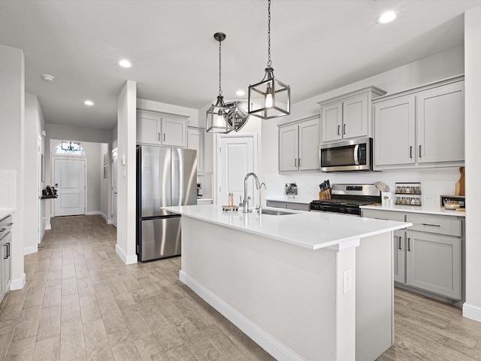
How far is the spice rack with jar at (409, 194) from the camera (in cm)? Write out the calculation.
Edges: (394, 194), (421, 194)
True size ≈ 33.9 cm
Size in the image = 421 - 394 = 27 px
Focal length ≈ 270 px
Distance = focal length * true size / size in the image = 270 * 33.9 / 27 = 339.0 cm
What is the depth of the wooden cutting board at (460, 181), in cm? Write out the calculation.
Edges: (460, 166), (460, 196)
True size ≈ 30.9 cm
Size in the image = 196 - 166 = 30 px
Distance = focal length * true size / size in the image = 270 * 30.9 / 30 = 278.1 cm
